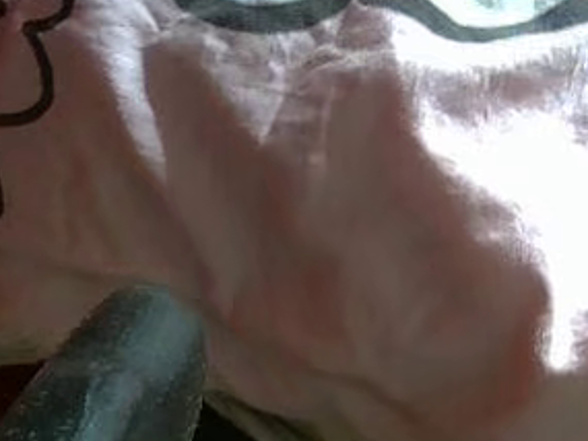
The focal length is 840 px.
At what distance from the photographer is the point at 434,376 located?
0.216 meters

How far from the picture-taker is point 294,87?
229 millimetres

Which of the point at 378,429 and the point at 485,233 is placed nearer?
the point at 485,233

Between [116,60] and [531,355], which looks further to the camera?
[116,60]

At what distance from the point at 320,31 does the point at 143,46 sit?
0.053 metres

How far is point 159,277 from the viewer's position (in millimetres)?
255

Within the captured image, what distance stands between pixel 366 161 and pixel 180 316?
13.1 cm

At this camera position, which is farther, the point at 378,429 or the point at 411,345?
the point at 378,429

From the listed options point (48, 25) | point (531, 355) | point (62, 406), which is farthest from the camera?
point (48, 25)

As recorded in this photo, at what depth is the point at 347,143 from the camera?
0.724 ft

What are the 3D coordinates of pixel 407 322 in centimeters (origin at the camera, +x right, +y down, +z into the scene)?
(3.0, 2.7, 21.6)

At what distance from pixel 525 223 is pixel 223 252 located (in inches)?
3.42

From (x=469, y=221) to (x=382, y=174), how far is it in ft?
0.085

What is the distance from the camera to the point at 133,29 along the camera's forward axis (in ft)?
0.820

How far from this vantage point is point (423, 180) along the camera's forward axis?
21.2cm

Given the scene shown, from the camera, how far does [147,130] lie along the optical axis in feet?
0.803

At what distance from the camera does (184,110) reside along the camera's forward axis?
0.241 m

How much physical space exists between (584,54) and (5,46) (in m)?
0.177

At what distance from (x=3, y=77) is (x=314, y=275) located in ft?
0.397

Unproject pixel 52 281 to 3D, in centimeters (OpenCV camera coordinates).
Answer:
(-7.8, 2.0, 27.5)

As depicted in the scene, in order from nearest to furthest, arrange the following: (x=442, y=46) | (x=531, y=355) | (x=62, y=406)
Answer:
(x=62, y=406), (x=531, y=355), (x=442, y=46)

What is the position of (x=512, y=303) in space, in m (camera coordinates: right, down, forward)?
(0.054, 0.021, 0.201)

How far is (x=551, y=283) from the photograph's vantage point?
0.652 ft
